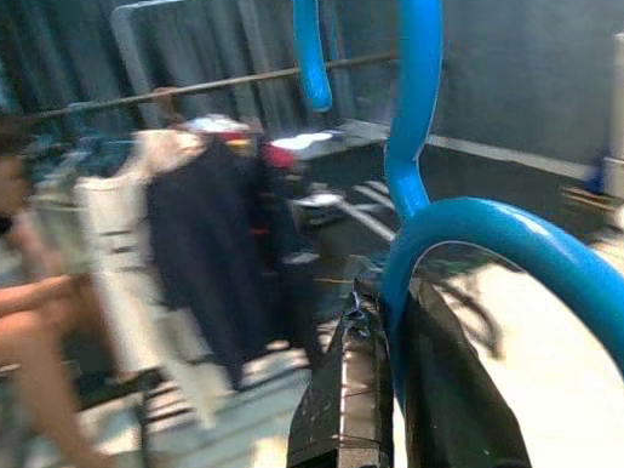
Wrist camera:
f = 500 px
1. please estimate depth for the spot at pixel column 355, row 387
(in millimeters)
70mm.
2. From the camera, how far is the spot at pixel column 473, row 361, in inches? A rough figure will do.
3in.
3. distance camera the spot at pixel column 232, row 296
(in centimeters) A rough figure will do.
104cm.
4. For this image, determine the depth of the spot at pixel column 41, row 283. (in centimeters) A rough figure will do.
108cm.
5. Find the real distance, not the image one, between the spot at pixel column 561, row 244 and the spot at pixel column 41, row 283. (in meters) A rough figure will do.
1.19m.
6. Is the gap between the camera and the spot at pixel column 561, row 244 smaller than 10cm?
Yes.
